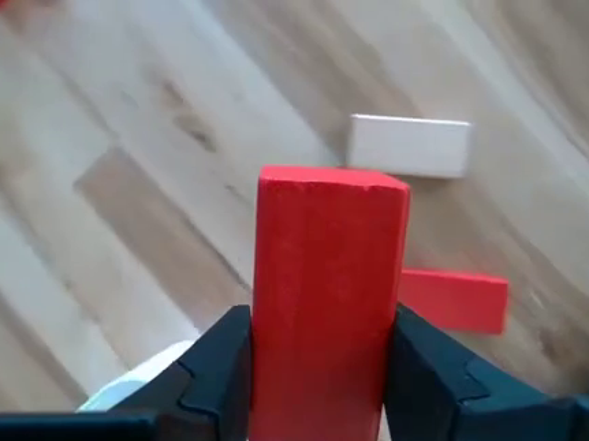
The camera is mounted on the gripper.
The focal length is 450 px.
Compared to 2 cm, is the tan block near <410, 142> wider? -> yes
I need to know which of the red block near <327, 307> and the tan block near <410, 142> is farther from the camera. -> tan block
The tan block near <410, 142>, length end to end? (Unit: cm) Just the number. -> 6
